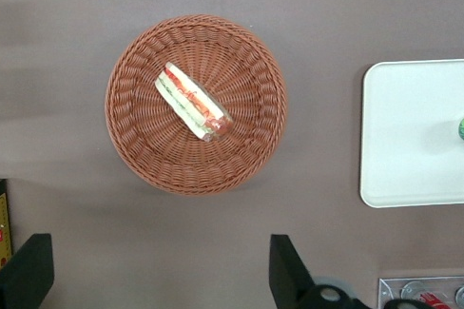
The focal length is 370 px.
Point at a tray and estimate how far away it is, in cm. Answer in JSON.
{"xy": [416, 136], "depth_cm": 65.2}
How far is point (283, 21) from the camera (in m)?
0.62
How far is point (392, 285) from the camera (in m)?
0.69
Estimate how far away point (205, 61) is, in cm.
60.9
